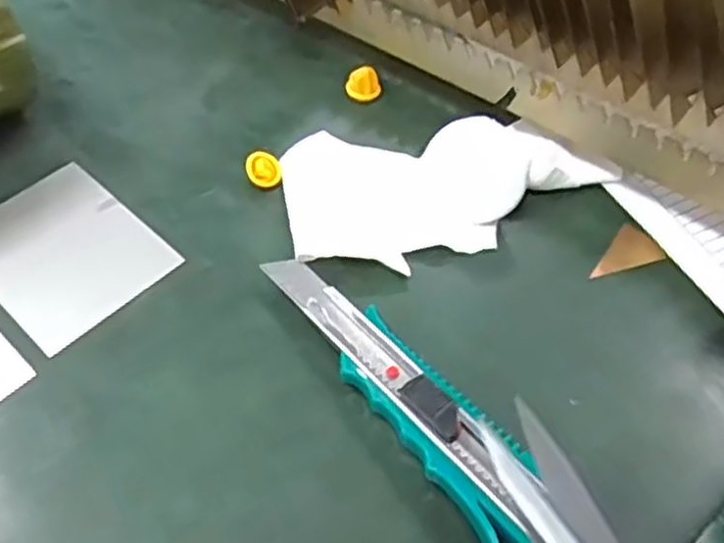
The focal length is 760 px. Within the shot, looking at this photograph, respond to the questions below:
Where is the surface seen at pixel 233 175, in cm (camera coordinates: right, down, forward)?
(-7.0, -5.2, 41.3)

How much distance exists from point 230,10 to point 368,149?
0.17 m

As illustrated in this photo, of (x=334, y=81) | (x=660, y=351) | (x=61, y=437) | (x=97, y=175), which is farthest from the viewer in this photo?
(x=334, y=81)

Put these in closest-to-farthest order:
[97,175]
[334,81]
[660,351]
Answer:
[660,351] < [97,175] < [334,81]

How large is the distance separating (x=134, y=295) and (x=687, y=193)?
281 millimetres

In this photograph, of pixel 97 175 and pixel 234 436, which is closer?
pixel 234 436

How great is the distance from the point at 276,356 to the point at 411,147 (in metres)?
0.14

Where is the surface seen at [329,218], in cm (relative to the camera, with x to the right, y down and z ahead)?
(-1.7, -2.7, 39.1)

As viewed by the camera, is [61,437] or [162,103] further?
[162,103]

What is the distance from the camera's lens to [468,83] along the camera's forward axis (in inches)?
16.88

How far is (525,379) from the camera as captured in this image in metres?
0.35

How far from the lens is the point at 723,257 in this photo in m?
0.41

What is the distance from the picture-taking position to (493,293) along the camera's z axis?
37.8 cm

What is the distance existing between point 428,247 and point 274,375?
0.11 m

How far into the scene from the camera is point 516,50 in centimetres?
43.3

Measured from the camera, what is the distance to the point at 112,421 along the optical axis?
321 millimetres

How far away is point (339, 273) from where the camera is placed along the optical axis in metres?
0.37

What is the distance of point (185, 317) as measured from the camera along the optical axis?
354mm

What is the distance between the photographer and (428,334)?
36.0 centimetres

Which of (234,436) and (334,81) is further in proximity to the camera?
(334,81)

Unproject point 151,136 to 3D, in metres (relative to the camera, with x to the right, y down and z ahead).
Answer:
(-0.120, -0.077, 0.431)

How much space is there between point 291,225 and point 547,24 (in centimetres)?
17.4

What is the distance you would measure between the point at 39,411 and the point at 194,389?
0.07 m
